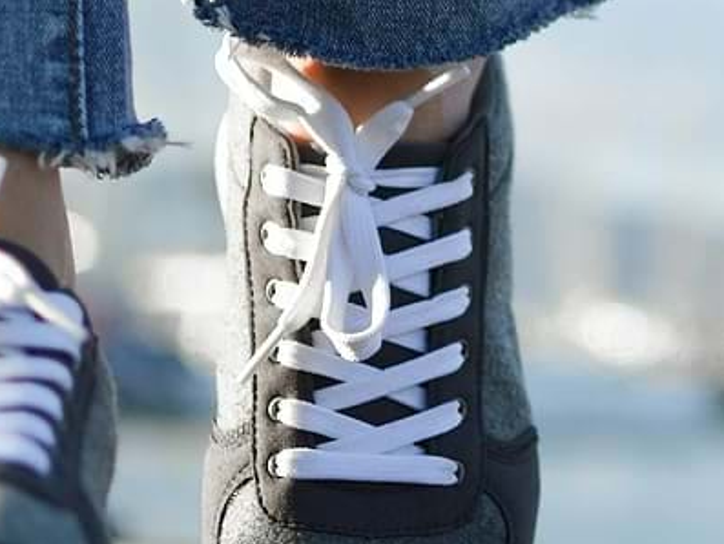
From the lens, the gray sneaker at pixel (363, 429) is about 109.7 centimetres away.
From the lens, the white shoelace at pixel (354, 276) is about 109.2 centimetres away.
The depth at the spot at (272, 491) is 109.7 centimetres.
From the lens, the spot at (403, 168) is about 110.6 centimetres away.
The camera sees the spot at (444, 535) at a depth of 110.9 centimetres.
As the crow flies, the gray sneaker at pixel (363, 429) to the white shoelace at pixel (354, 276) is 4.5 centimetres.
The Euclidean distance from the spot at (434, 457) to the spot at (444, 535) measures 2.4 centimetres.
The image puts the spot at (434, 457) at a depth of 110.6 centimetres.
